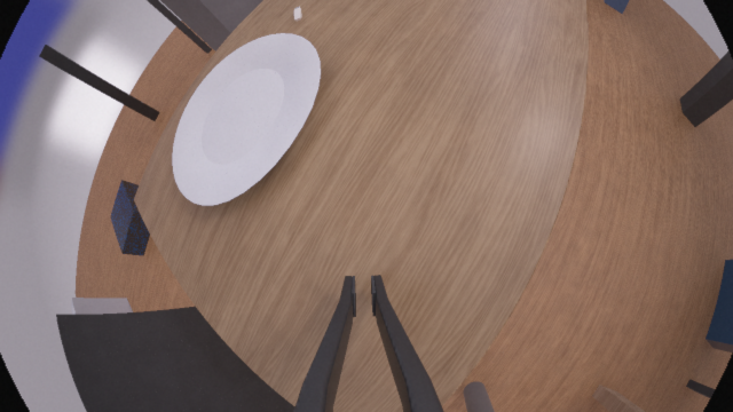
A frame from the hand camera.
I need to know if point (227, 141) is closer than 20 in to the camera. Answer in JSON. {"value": true}
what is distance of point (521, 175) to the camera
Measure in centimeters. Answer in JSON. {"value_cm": 16}
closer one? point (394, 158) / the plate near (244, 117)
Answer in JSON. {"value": "point (394, 158)"}
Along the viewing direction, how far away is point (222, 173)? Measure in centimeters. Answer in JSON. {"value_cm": 22}
